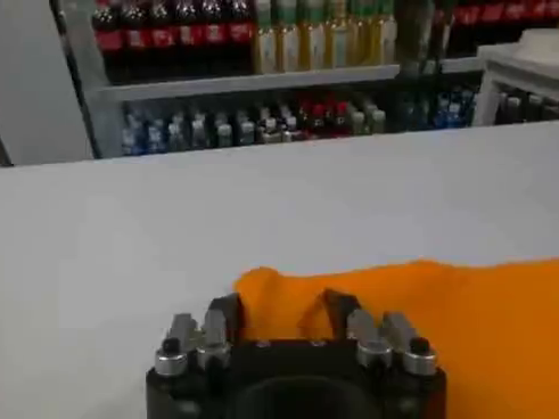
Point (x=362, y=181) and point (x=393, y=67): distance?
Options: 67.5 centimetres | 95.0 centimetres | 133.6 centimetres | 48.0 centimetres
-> 95.0 centimetres
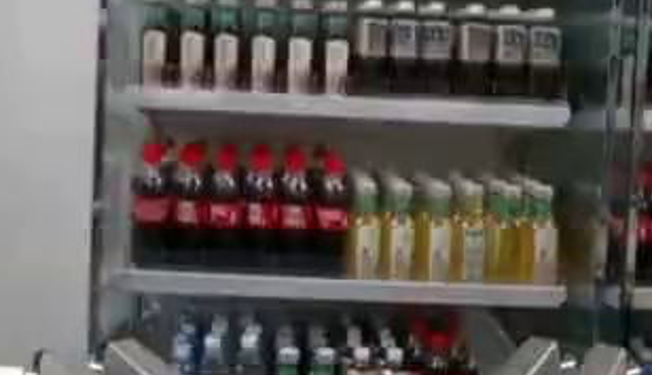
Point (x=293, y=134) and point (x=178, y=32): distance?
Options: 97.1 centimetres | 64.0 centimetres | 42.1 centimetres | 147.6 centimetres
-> 42.1 centimetres
